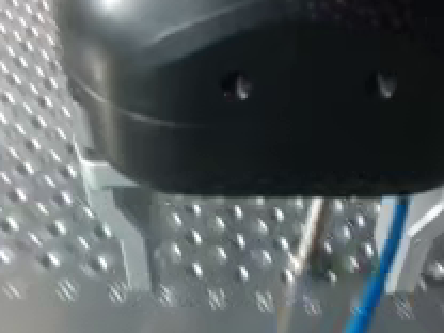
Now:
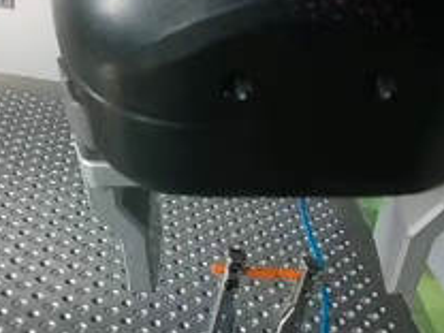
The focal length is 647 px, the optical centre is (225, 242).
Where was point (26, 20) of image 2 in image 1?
out of view
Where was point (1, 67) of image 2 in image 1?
out of view
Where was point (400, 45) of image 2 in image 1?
on the gripper
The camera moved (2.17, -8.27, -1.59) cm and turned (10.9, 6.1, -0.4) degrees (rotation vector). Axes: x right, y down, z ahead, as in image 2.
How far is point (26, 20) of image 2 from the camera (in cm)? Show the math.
Same point in image 1: out of view, so can't triangulate
Depth by eye ≈ 84.4 cm
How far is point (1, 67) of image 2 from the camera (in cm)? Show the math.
Same point in image 1: out of view, so can't triangulate
Depth by eye ≈ 86.6 cm
